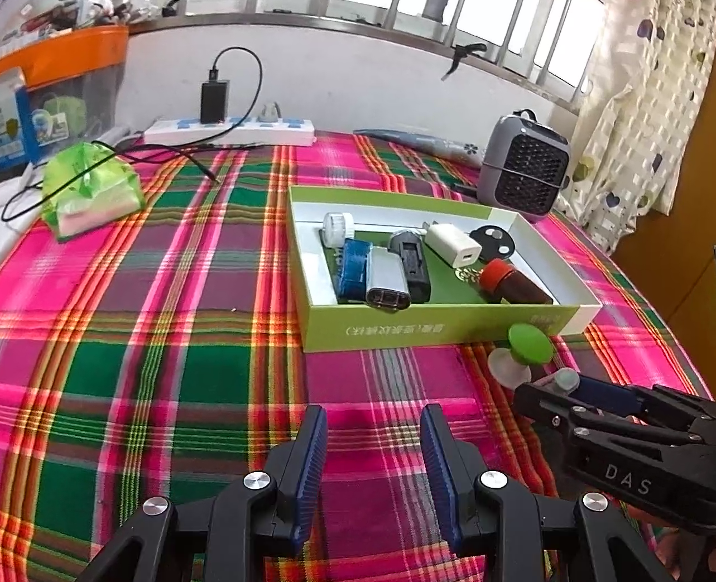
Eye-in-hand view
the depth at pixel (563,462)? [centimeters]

approx. 10.6 centimeters

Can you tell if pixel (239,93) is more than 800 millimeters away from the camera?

no

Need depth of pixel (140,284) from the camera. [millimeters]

approx. 201 millimeters

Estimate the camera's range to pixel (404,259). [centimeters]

approx. 23.7 centimeters

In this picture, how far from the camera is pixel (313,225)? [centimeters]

approx. 28.8 centimeters

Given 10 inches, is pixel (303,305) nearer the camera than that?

yes

